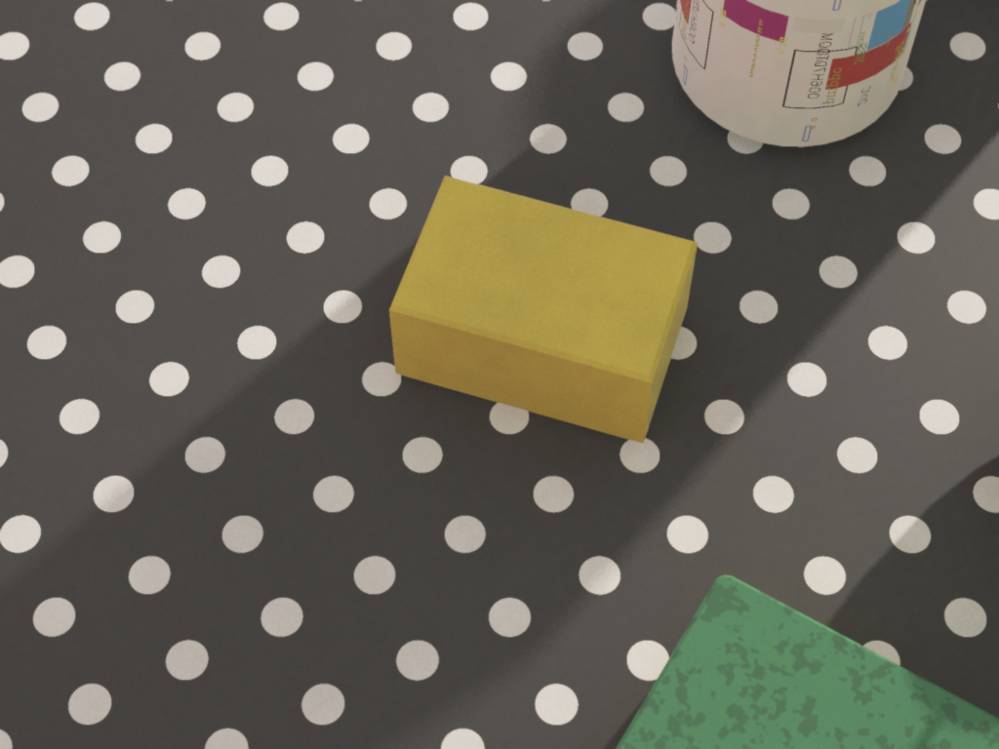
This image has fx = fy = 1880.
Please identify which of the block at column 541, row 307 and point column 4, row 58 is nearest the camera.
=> The block at column 541, row 307 is the nearer one.
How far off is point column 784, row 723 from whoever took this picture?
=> Around 0.413 m.
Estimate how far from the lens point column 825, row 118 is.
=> 0.506 m or so.
